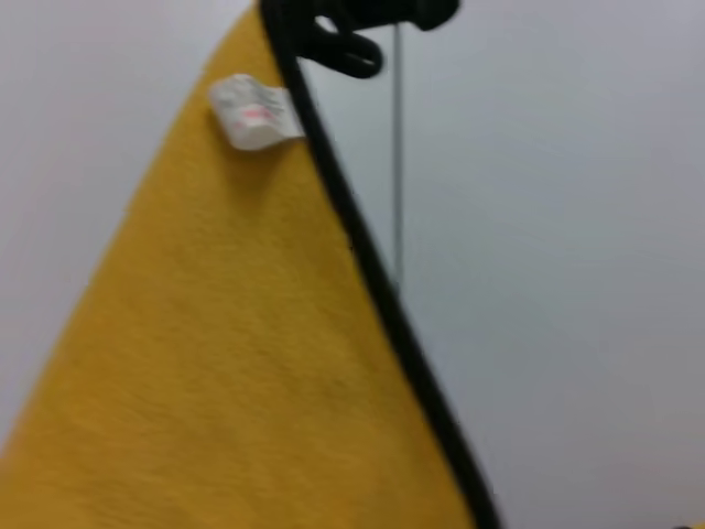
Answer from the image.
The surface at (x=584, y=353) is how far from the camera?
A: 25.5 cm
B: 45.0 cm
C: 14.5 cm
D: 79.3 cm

B

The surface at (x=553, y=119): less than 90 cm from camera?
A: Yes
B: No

A

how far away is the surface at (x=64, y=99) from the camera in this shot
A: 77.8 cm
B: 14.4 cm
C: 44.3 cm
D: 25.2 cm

C

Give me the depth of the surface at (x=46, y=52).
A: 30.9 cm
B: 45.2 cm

B

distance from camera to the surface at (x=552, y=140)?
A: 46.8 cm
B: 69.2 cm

A

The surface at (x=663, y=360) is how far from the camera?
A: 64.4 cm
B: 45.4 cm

B

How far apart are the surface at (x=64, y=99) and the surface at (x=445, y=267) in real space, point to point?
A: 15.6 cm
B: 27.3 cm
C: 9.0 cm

B

